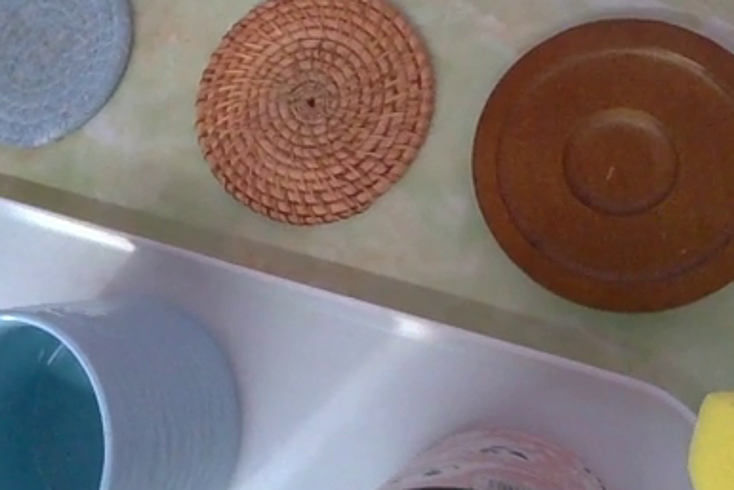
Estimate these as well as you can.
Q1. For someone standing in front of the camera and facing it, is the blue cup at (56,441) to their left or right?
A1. right

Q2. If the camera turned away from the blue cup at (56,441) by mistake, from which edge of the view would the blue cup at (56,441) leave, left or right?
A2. left

